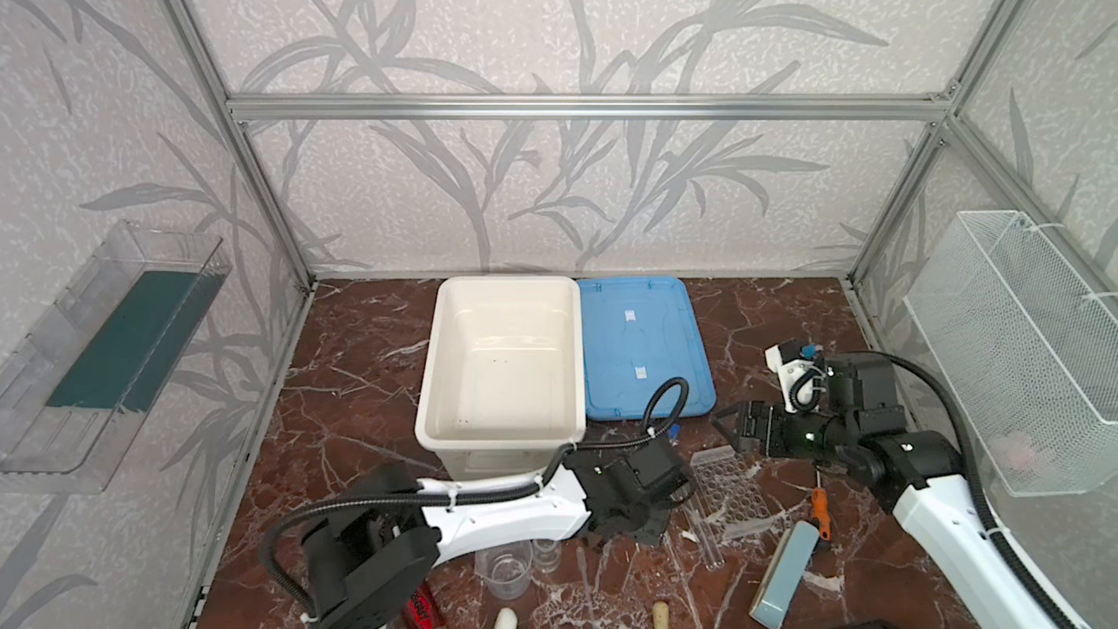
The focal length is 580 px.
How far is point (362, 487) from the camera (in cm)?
48.3
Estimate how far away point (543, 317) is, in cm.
104.2
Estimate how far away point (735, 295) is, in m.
1.209
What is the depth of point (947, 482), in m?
0.525
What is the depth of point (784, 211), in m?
1.169
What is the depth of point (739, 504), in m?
0.890
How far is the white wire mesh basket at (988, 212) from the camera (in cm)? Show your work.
Physical size ~ 9.7 cm
Edges: (955, 213), (1022, 212)
Apparent size = sqrt((1022 - 955)**2 + (213 - 212)**2) = 67 px
Distance = focal length * physical size / apparent size = 580 * 9.7 / 67 = 84.0 cm
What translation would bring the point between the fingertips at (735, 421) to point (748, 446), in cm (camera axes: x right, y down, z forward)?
-1.2, 1.5, -9.0
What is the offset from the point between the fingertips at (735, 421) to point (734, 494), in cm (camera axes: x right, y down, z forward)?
3.1, 13.1, 10.7
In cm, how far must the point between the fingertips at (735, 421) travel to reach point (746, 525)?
19.4
